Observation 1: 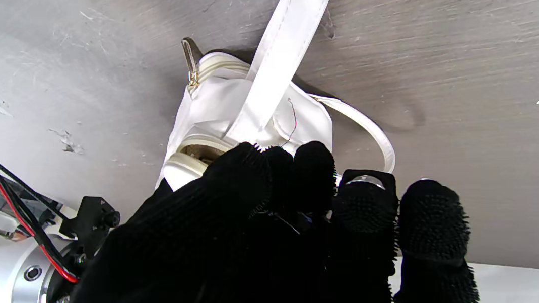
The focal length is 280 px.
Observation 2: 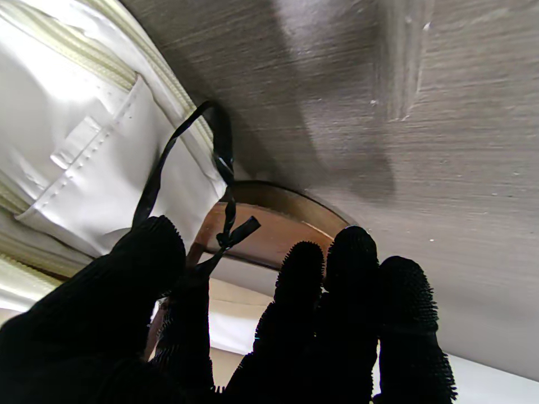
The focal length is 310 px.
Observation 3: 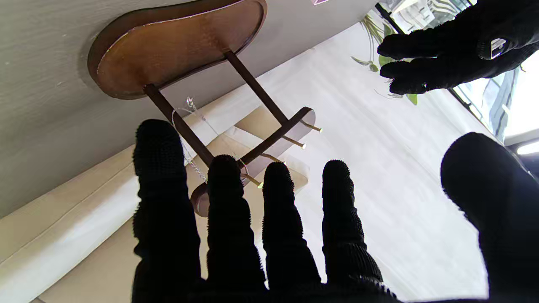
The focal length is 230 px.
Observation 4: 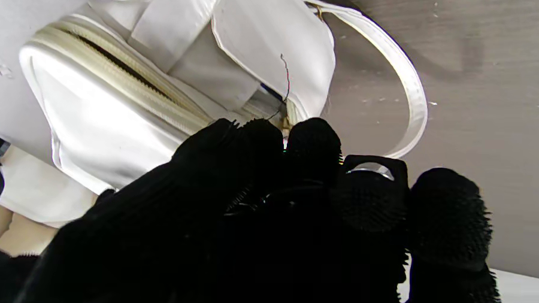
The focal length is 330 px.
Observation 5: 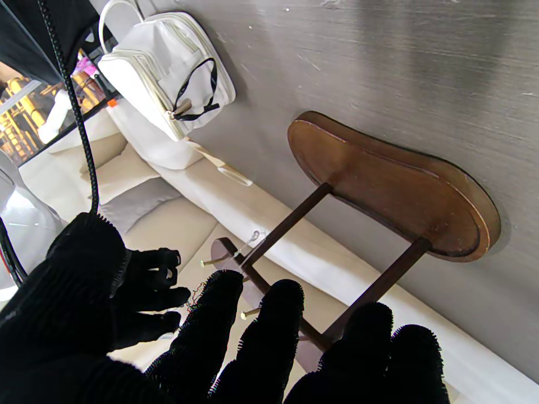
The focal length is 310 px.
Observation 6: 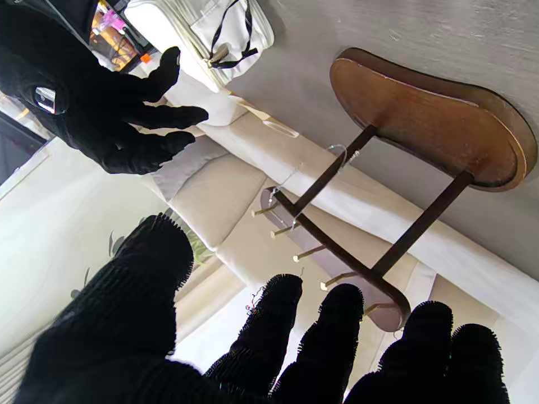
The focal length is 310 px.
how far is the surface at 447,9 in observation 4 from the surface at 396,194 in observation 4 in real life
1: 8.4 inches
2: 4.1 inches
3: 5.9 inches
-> 2
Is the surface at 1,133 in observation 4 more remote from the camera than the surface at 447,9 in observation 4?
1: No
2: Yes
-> 2
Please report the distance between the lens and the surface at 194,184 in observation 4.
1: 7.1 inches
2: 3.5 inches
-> 2
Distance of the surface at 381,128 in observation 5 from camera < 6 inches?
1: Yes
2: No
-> 2
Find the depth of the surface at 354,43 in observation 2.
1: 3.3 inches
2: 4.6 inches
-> 1
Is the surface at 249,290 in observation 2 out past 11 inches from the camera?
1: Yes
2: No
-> 1
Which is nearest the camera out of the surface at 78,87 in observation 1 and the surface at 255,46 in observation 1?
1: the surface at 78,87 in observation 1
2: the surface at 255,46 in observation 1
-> 2
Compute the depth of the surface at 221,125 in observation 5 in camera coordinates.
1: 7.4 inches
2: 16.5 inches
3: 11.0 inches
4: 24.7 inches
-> 4
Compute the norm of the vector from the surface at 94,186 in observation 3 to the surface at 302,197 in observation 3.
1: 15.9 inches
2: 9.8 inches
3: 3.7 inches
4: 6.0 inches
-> 1
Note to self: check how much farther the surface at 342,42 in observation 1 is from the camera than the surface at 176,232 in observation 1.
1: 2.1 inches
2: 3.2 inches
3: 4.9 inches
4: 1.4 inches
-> 3
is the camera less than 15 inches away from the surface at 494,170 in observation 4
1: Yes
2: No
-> 1
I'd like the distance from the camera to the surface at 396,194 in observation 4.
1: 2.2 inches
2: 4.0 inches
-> 2
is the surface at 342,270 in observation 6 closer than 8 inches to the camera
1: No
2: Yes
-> 1
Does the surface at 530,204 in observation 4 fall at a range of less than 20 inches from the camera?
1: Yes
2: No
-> 1
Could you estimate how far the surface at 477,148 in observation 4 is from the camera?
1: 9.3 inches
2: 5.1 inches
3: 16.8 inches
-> 1
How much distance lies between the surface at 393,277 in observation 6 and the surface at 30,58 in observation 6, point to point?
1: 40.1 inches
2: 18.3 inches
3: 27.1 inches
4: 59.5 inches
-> 2
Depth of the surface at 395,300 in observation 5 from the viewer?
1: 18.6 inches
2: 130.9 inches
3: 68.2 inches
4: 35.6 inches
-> 1
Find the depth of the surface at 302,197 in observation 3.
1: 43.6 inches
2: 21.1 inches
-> 2
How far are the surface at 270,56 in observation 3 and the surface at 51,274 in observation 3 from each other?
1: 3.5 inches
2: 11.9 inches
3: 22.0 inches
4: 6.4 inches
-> 3
